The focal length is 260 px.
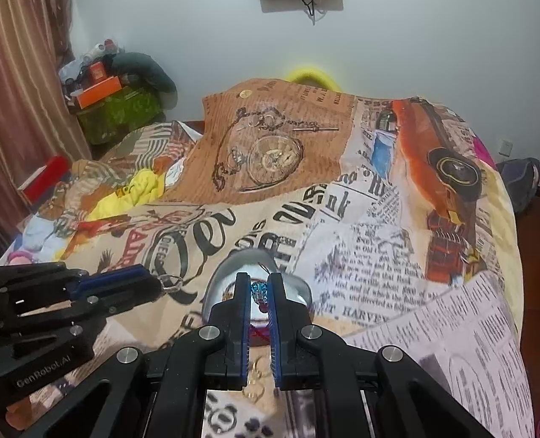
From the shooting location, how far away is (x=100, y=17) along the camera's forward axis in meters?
1.161

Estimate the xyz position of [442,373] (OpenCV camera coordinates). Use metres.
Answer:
(0.156, 0.136, 0.165)

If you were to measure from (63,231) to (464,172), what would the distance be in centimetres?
109.5

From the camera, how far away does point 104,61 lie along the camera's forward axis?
107.8 cm

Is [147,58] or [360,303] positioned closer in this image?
[360,303]

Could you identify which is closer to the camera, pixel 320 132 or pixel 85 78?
pixel 320 132

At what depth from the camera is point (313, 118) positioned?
1.851 ft

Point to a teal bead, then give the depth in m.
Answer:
(259,291), 0.119 m

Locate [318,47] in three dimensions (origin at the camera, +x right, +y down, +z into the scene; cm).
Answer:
(25.7, -86.2, 110.4)

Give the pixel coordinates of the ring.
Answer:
[172,281]

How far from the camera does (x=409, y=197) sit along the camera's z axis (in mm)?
423

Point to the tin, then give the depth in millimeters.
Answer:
[225,272], 262 millimeters

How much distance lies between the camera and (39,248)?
1.879ft

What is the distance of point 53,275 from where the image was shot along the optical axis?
131 mm

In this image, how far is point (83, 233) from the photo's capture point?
368mm

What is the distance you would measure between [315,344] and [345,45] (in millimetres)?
1373

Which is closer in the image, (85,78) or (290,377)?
(290,377)

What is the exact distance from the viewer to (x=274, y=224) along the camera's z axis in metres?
0.320

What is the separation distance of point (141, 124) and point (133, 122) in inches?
2.70

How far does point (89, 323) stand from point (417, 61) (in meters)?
1.452
